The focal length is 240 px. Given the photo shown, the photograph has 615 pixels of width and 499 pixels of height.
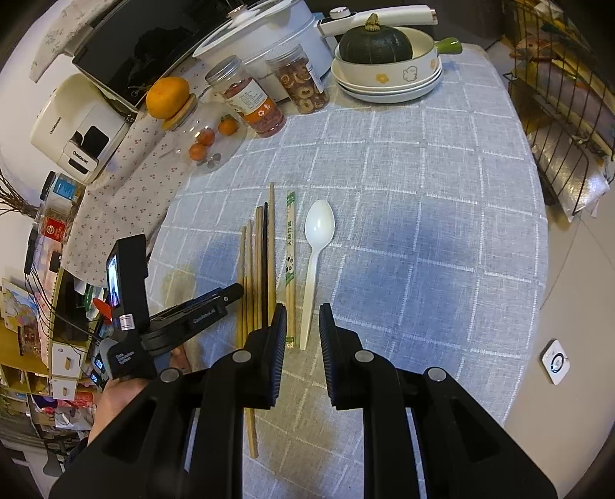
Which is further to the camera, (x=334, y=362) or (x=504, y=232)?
(x=504, y=232)

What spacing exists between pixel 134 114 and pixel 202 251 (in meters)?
0.50

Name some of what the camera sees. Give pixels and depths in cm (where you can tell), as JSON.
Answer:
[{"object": "wire rack", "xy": [557, 114]}, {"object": "green squash", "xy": [376, 47]}, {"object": "white pot", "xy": [268, 34]}, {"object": "chopsticks", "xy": [261, 261], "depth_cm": 28.7}, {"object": "spoon", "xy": [318, 227], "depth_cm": 25.8}]

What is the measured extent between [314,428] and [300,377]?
6.1cm

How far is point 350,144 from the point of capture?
0.28 meters

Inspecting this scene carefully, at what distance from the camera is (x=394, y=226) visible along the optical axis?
22.9cm

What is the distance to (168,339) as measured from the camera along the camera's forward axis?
0.15 meters

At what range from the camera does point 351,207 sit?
257mm

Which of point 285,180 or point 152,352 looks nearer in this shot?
point 152,352

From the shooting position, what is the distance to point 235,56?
23.3 centimetres

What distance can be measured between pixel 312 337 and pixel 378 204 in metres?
0.16

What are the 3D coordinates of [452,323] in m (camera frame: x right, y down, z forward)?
(0.135, 0.063, 0.176)

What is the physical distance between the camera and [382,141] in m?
0.26

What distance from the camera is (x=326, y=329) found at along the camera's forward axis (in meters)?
0.10

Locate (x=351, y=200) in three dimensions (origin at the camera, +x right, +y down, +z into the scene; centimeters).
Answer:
(5.4, -6.1, 25.9)

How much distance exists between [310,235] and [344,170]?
9.4 centimetres

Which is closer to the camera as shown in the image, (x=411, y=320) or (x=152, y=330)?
(x=152, y=330)

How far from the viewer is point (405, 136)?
9.86 inches
